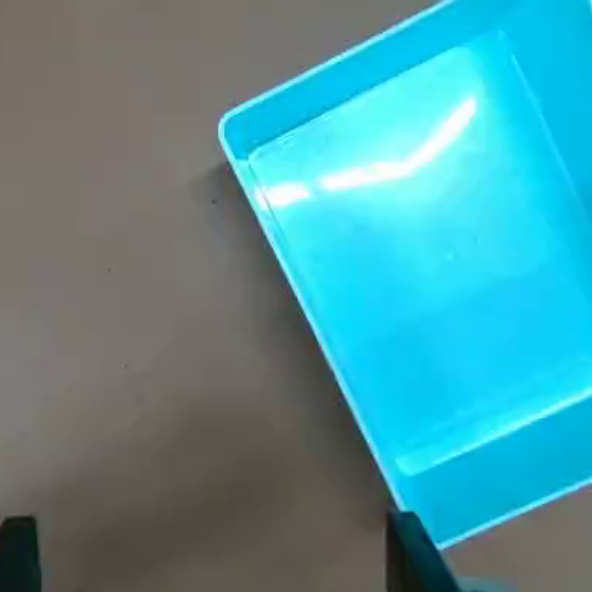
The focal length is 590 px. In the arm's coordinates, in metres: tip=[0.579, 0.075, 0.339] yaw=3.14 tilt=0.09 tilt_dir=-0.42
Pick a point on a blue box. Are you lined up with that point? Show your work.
Blue box: pixel (478, 310)
Going straight down, the gripper lands at: (275, 344)
Gap right in the picture: about 0.163 m
Gap up in the picture: about 0.027 m
Picture right, in the arm's axes = (cos(yaw), sin(yaw)) = (cos(3.14), sin(3.14)) = (-1.000, 0.002)
Picture up, in the arm's axes = (-sin(yaw), cos(yaw)) = (-0.002, -1.000)
Move = gap right * picture right + gap up * picture up = 0.163 * (-1.000, 0.002) + 0.027 * (-0.002, -1.000) = (-0.163, -0.027) m
Target = tip + move = (0.579, 0.075) + (-0.163, -0.027) = (0.416, 0.048) m
Distance to move = sqrt((-0.163)^2 + (-0.027)^2) = 0.165 m
Lined up (within 0.02 m)? 0.165 >= 0.02, so no
